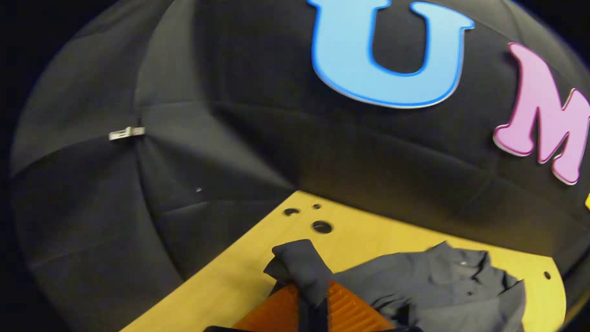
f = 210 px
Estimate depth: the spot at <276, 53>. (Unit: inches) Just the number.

15.8

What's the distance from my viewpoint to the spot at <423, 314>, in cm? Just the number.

21.5

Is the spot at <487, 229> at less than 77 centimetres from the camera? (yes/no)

yes

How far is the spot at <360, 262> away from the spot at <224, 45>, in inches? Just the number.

26.8

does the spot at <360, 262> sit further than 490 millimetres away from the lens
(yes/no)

no

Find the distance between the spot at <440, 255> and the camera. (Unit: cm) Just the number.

36.1

